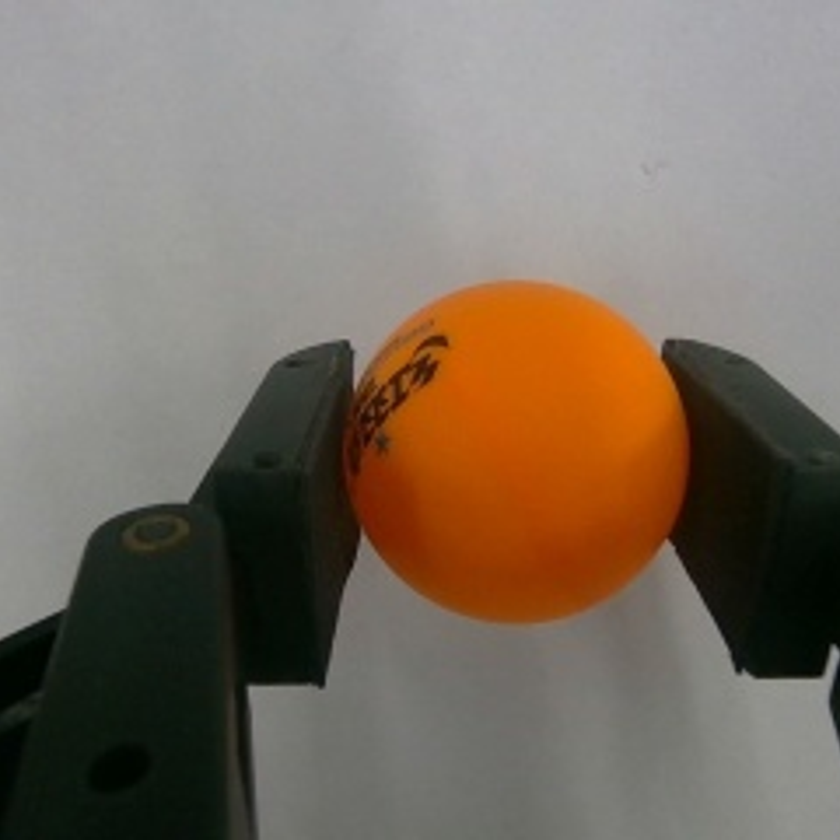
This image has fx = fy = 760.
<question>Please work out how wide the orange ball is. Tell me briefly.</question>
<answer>Close to 3.9cm.</answer>
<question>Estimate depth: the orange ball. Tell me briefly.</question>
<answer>Maybe 8.0cm.</answer>
